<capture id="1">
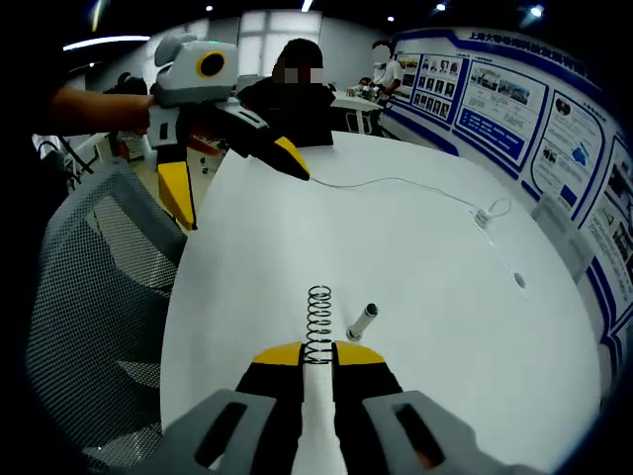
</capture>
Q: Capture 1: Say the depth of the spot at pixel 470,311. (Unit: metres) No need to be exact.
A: 0.23 metres
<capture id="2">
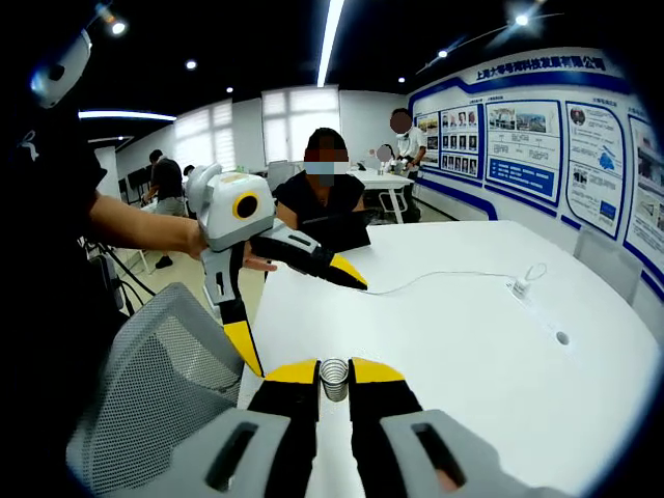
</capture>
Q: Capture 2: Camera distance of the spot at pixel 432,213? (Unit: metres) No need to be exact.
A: 3.67 metres
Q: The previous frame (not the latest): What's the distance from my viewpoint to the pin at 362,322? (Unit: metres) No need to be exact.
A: 0.17 metres
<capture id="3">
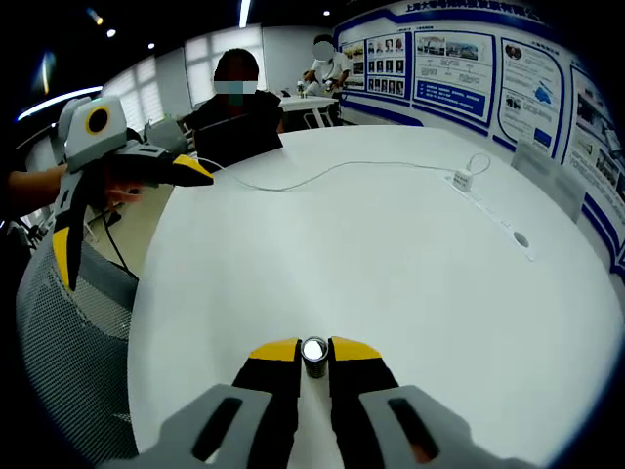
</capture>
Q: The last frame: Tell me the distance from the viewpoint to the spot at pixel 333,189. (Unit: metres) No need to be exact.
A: 0.33 metres
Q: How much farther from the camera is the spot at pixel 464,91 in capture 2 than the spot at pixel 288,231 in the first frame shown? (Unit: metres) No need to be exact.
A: 1.72 metres
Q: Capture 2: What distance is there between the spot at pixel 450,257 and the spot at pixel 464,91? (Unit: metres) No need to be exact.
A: 3.13 metres
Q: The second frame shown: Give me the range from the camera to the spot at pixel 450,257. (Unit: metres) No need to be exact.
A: 0.57 metres
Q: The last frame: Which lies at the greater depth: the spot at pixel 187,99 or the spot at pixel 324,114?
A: The spot at pixel 187,99
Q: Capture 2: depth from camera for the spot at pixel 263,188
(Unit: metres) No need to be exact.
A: 0.19 metres
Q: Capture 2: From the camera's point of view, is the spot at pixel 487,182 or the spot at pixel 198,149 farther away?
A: The spot at pixel 198,149
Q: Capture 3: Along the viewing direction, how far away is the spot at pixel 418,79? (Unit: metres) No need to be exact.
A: 1.73 metres
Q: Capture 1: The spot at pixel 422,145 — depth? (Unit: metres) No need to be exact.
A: 2.76 metres
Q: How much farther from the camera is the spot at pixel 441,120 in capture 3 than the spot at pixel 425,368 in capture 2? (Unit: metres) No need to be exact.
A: 1.49 metres
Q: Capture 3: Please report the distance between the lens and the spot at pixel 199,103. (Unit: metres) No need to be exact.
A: 2.79 metres
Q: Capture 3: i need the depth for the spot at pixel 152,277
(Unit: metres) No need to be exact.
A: 0.21 metres
